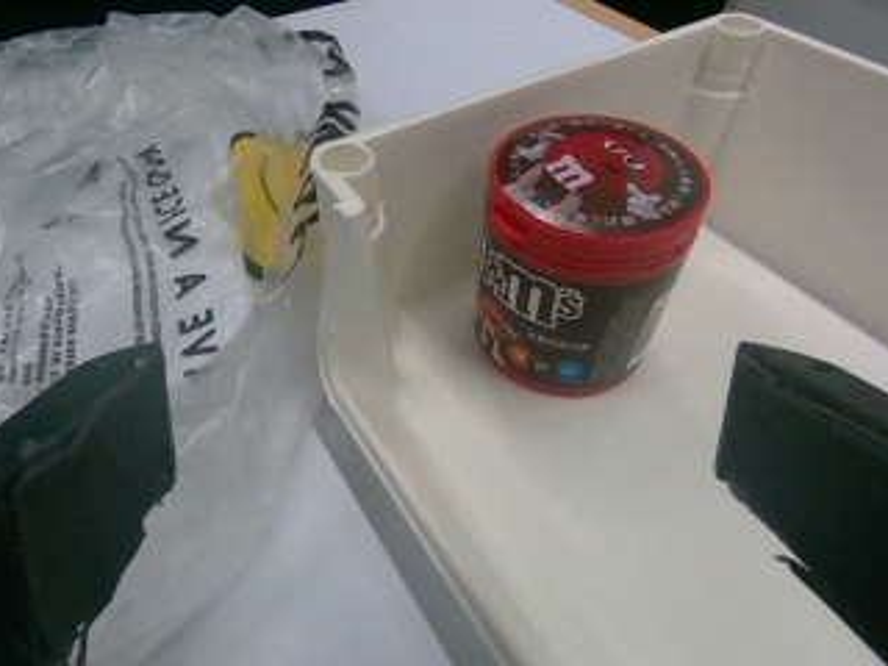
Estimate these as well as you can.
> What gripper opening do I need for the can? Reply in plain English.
The true width of the can is 5.8 cm.
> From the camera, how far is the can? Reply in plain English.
Seen from the camera, the can lies at a depth of 16.6 cm.
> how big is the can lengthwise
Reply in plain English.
Measured along its longest side, the can is about 9.3 cm.
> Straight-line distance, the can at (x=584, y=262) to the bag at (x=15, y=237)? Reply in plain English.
A straight line from the can to the bag would be 22.6 cm long.
